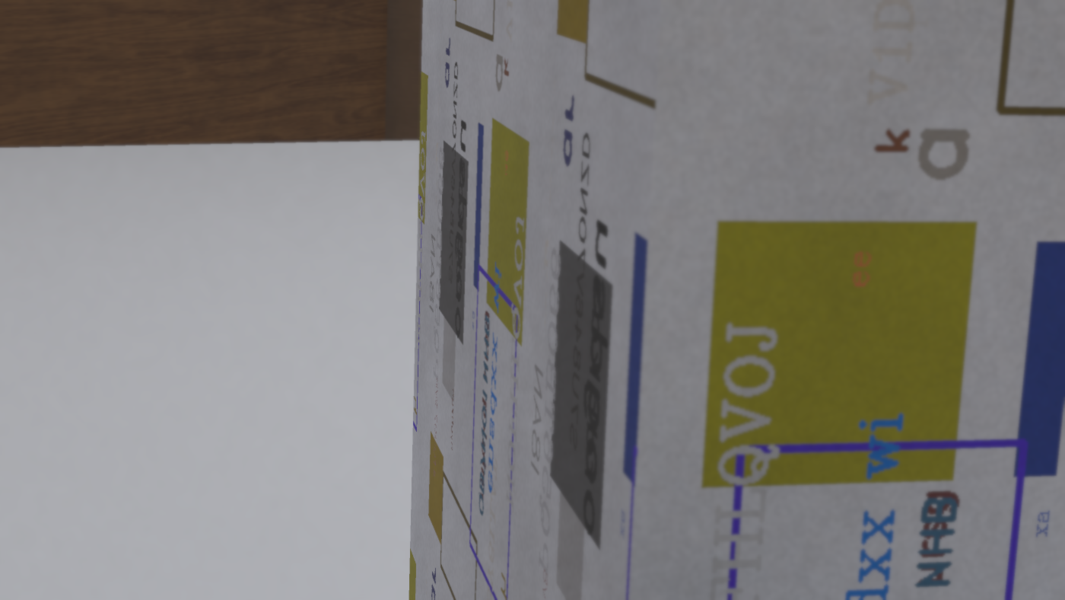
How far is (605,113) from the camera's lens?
0.197 metres

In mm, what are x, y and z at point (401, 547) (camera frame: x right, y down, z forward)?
(-37, 69, 487)

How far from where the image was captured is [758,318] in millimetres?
184

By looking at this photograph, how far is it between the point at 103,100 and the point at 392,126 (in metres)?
1.037

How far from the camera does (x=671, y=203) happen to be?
179mm

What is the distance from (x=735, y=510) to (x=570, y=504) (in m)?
0.033

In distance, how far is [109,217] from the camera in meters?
0.985

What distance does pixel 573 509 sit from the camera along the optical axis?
21.4 centimetres

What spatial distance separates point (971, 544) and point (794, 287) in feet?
0.122

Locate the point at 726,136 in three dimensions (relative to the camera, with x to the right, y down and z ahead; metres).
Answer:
(0.020, -0.017, 0.179)

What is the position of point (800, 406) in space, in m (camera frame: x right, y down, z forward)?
(0.029, 0.011, 0.187)

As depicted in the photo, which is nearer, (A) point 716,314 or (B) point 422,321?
(A) point 716,314

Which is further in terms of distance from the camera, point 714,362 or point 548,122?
point 548,122

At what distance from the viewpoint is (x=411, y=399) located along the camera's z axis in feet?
2.090

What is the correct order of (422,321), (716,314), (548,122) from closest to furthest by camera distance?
(716,314)
(548,122)
(422,321)

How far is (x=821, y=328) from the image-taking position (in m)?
0.185

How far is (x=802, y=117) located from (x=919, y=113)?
13 millimetres

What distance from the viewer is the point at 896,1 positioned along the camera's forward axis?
179mm

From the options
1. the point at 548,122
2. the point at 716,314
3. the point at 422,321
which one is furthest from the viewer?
the point at 422,321

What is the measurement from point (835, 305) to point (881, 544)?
0.092 feet

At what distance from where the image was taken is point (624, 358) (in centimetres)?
18.9

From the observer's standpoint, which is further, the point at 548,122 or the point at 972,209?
the point at 548,122

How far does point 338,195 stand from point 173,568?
0.642 metres
